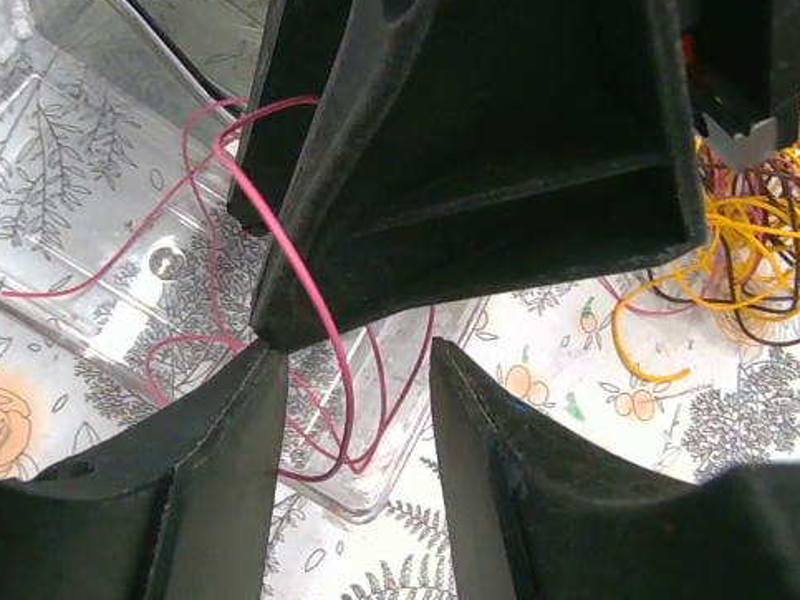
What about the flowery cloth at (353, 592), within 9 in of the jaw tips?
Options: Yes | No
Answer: Yes
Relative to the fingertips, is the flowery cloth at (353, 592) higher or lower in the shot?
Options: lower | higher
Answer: lower
